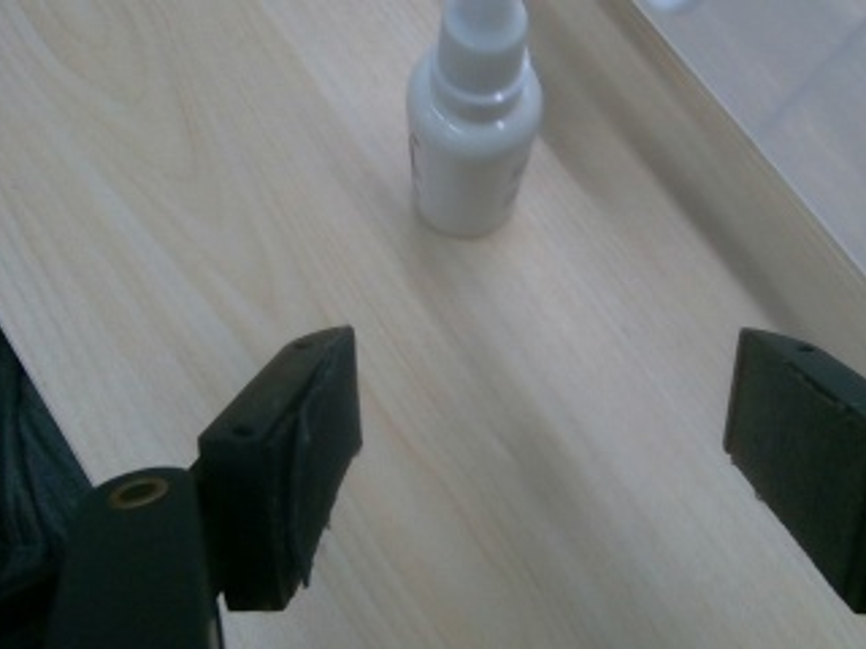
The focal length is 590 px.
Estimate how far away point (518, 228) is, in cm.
17.6
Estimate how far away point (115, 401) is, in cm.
15.5
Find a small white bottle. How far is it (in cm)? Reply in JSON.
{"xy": [474, 87], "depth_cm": 12.1}
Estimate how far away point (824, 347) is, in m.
0.18
